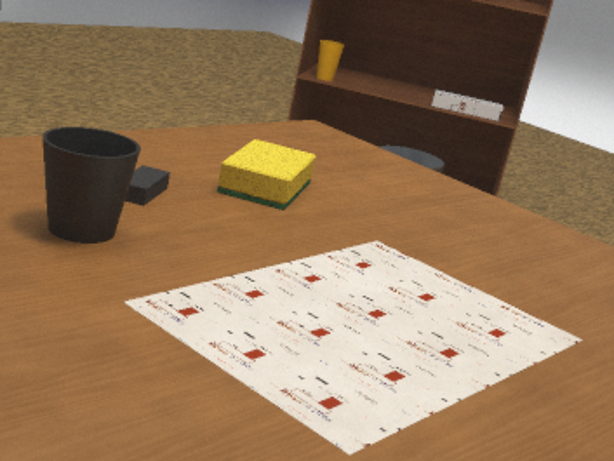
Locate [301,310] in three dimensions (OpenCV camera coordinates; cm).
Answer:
(-0.4, 6.0, 69.8)

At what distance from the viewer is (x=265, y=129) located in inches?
46.26

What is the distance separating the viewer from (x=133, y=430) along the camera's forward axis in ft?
1.671

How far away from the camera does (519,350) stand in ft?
2.327

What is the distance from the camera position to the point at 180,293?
2.242 ft

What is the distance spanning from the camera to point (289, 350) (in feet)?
2.081

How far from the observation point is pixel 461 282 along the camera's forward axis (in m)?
0.816

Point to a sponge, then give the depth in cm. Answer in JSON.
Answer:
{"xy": [266, 174], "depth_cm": 89.4}

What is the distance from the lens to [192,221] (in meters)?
0.825

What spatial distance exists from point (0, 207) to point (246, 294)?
0.229m

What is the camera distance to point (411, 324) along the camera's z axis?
71.4 cm

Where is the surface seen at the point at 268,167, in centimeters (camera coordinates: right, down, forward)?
(-3.8, -6.1, 91.0)

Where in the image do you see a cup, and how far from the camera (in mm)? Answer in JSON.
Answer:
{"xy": [86, 181], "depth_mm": 706}

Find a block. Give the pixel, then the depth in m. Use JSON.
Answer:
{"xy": [146, 185], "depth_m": 0.839}

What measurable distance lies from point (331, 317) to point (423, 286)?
12.5 centimetres
